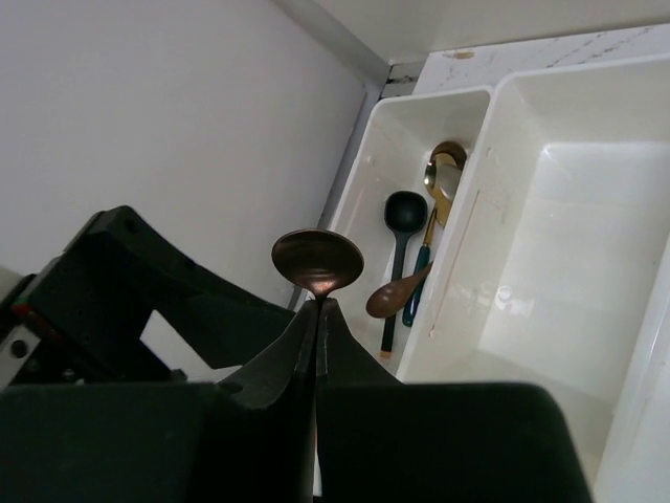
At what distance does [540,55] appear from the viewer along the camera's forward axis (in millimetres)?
409

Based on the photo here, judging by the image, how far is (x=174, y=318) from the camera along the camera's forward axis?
0.200 m

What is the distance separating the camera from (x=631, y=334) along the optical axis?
28.9cm

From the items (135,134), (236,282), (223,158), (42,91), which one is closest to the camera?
(42,91)

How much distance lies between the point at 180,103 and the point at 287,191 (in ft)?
0.642

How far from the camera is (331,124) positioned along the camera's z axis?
0.653 metres

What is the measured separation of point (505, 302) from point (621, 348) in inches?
3.62

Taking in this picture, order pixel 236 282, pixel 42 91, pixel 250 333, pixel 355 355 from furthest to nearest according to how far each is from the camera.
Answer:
pixel 236 282 → pixel 42 91 → pixel 250 333 → pixel 355 355

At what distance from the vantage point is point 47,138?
42.7 centimetres

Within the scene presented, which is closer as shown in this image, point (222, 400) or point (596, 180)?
point (222, 400)

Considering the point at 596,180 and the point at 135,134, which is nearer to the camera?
the point at 596,180

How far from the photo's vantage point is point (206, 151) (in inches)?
21.15

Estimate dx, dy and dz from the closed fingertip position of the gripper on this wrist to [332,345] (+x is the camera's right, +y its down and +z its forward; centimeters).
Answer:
(0.4, 0.2, -5.1)

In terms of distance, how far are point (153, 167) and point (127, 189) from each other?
0.041 metres

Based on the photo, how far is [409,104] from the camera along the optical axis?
0.403 meters

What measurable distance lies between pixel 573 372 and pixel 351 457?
1.108 ft

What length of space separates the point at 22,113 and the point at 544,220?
0.509 metres

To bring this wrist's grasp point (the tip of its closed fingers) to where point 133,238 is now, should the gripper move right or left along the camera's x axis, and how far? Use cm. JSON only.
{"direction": "left", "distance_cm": 8.3}

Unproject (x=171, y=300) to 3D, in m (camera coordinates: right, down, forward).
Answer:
(-0.077, 0.021, 0.192)

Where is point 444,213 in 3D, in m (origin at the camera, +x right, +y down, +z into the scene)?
(0.110, -0.042, 0.423)

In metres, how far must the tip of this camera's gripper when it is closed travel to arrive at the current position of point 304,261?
0.021

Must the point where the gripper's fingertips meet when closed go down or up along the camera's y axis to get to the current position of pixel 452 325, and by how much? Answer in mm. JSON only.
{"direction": "down", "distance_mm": 39}

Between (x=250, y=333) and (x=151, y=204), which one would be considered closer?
(x=250, y=333)

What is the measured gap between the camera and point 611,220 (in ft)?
1.043

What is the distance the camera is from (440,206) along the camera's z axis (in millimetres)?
430

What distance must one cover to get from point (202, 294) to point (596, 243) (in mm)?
297

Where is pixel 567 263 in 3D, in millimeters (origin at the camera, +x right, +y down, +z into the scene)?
(187, 7, 332)
